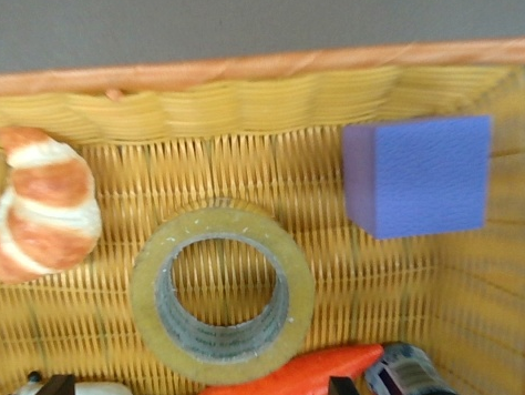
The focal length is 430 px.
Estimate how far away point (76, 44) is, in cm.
27.5
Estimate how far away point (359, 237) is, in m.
0.297
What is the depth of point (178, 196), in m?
0.291
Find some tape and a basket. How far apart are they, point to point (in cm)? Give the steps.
Tape: pixel (238, 353), depth ~ 27.4 cm
Basket: pixel (245, 129), depth ~ 27.6 cm
Offset in the image plane ~ 14.3 cm
Depth offset = 27.6 - 27.4 = 0.2 cm
Total distance = sqrt(offset in the image plane**2 + depth offset**2) = sqrt(14.3**2 + 0.2**2) = 14.3 cm
